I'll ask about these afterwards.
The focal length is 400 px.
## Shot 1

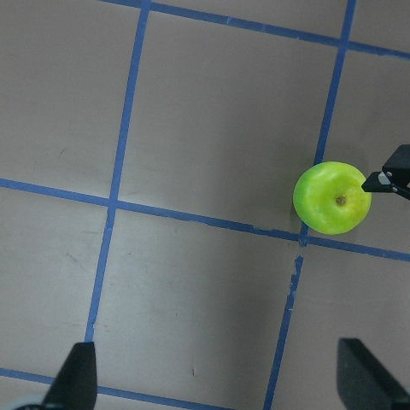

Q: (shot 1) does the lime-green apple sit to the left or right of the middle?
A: right
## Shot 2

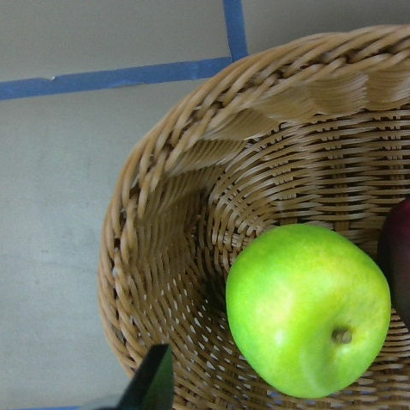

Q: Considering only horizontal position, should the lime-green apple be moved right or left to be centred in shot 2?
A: left
